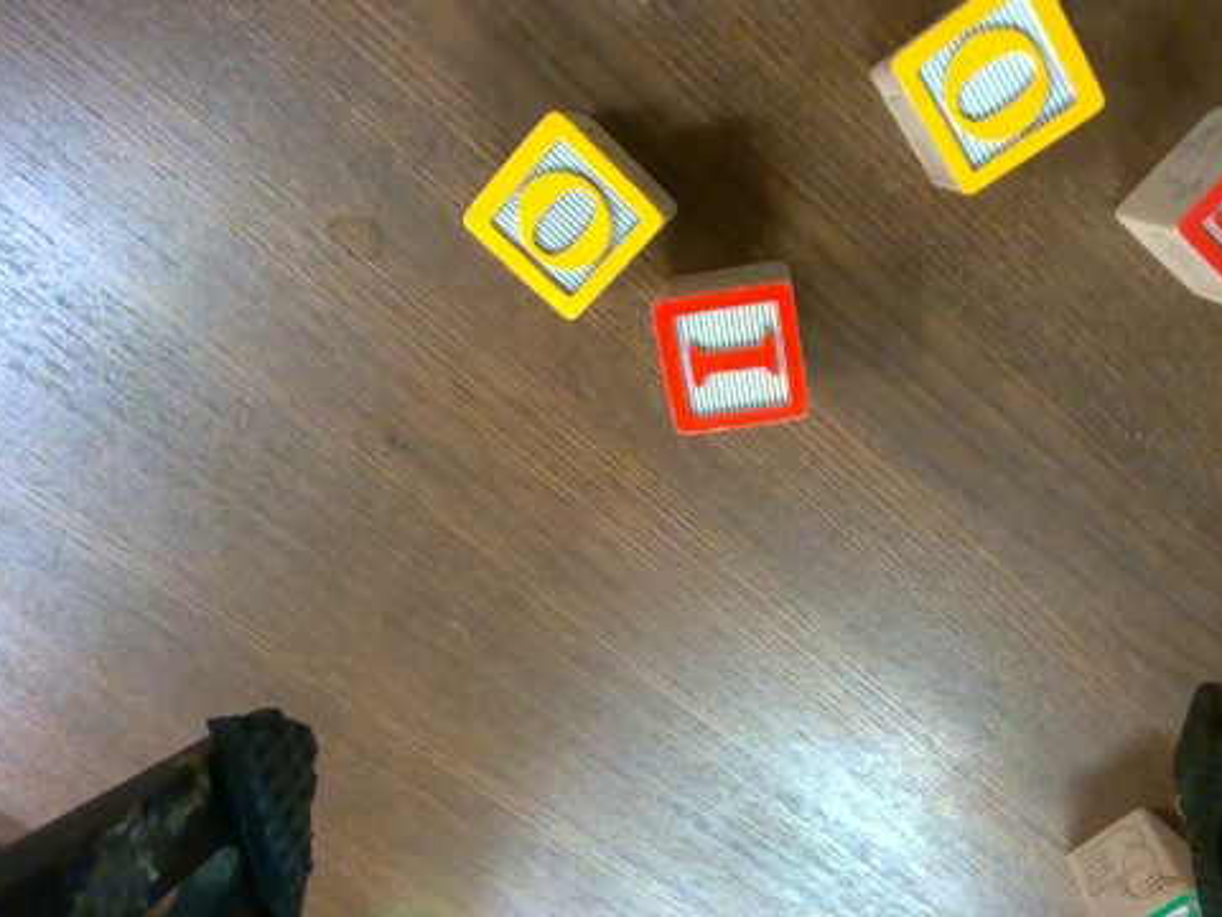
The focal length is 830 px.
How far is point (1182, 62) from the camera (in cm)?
17.7
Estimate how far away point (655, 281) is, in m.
0.200
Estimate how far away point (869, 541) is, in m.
0.222
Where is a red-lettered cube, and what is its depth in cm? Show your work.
Pixel: (726, 309)
Edges: (663, 359), (796, 339)
Apparent span = √((796 - 663)² + (359 - 339)²) = 134 px
Real span ≈ 2.8 cm
Distance = focal length × real span / apparent span = 830 × 2.8 / 134 = 17.3 cm
